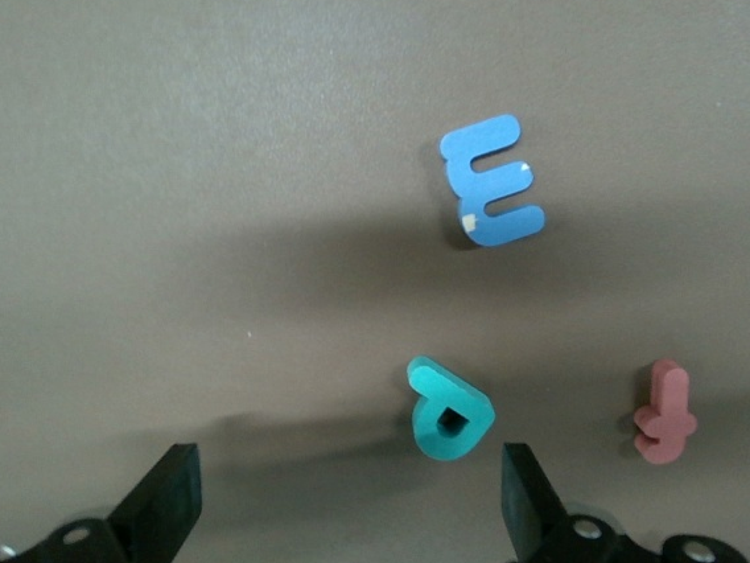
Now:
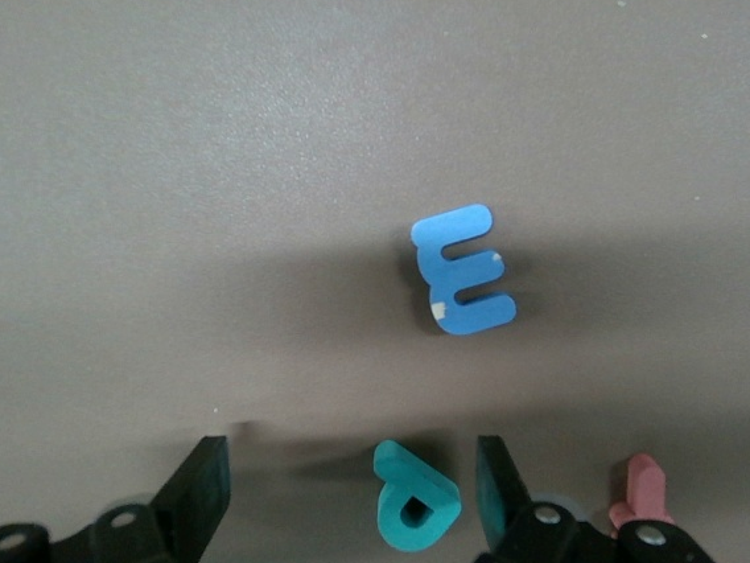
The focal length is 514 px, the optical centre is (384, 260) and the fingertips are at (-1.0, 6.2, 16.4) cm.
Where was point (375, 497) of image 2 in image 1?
[410, 411]
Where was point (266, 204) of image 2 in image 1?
[291, 124]
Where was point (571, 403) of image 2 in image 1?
[597, 311]
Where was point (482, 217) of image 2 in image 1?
[510, 127]
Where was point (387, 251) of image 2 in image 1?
[416, 166]
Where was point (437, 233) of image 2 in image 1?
[466, 145]
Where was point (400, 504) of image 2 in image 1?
[436, 415]
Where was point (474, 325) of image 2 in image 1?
[504, 236]
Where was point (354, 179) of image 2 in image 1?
[380, 95]
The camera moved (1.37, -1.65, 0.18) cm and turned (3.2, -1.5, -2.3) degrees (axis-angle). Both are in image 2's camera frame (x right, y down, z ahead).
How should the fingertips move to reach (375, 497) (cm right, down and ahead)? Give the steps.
Match in image 1: (410, 411)
Lens distortion: small
With the camera's turn undone = (410, 411) rotated by (-3.2, 1.5, 2.3) degrees = (417, 444)
Parallax in y = 444 − 497 = -53 px
Pixels from centre = 444 − 260 = 184 px
Depth = (focal length × move down − pixels from centre × move ahead) ÷ parallax = (514 × (-1.65) − 184 × 0.18) ÷ (-53) = (-848.1 − 33.12) ÷ (-53) = -881.22 ÷ (-53) = 16.6 cm
Right of the camera = (x − centre x) × depth ÷ focal length = (375 − 384) × 16.6 ÷ 514 = -0.3 cm
Down from the camera = (y − centre y) × depth ÷ focal length = (497 − 260) × 16.6 ÷ 514 = 7.7 cm
Offset = (right, down, depth) − fingertips = (-0.3, 7.7, 16.6) − (-1.0, 6.2, 16.4) = (0.7, 1.5, 0.2) cm
If I closed now, would that point be between the fingertips? maybe
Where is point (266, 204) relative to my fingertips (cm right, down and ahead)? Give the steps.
Match in image 1: (291, 124)
Lens distortion: small
With the camera's turn undone = (291, 124) rotated by (-3.2, 1.5, 2.3) degrees = (311, 152)
Parallax in y = 152 − 204 = -52 px
Pixels from centre = 152 − 260 = -108 px
Depth = (focal length × move down − pixels from centre × move ahead) ÷ parallax = (514 × (-1.65) − (-108) × 0.18) ÷ (-52) = (-848.1 − (-19.44)) ÷ (-52) = -828.66 ÷ (-52) = 15.9 cm
Right of the camera = (x − centre x) × depth ÷ focal length = (266 − 384) × 15.9 ÷ 514 = -3.7 cm
Down from the camera = (y − centre y) × depth ÷ focal length = (204 − 260) × 15.9 ÷ 514 = -1.7 cm
Offset = (right, down, depth) − fingertips = (-3.7, -1.7, 15.9) − (-1.0, 6.2, 16.4) = (-2.7, -7.9, -0.5) cm
If I closed now, would that point be between the fingertips? no
